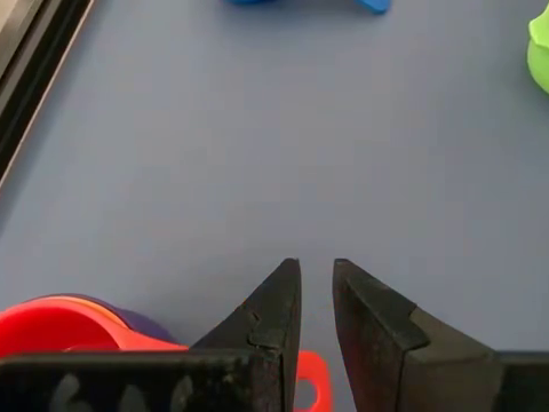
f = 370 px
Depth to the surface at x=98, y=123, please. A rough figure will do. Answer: 0.22 m.
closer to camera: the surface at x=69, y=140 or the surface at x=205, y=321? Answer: The surface at x=205, y=321.
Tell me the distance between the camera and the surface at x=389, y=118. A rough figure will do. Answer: 0.20 m.
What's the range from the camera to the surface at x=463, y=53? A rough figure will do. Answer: 0.20 m.
